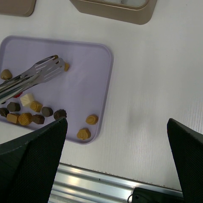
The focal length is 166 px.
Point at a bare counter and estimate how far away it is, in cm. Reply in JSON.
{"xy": [186, 84], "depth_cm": 31.7}
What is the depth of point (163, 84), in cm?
32.8
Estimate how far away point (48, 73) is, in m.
0.36
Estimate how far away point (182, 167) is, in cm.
11.4
